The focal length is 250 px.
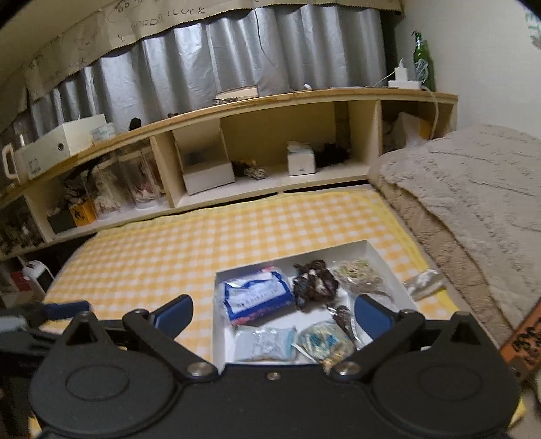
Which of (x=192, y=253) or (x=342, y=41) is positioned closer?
(x=192, y=253)

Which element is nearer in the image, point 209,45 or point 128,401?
point 128,401

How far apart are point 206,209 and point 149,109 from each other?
56.1cm

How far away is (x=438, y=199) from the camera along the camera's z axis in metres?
0.444

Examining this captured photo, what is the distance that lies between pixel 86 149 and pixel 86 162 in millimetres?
123

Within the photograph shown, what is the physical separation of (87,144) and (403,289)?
3.337 ft

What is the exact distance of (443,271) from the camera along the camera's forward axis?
0.448 metres

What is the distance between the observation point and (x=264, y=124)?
89.1 centimetres

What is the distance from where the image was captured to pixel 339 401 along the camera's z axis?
4.5 centimetres

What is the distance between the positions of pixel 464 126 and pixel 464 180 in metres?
0.486

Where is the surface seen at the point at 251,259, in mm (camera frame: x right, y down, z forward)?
(-56, 57, 566)

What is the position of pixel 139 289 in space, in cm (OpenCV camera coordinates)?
(-32.1, 12.8, 52.0)

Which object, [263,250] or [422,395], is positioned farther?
[263,250]

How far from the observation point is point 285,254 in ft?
1.849

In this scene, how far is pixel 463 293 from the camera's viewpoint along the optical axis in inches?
14.97

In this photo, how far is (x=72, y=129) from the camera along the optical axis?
22.61 inches

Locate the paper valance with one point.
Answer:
(162, 24)

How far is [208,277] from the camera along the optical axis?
537 millimetres
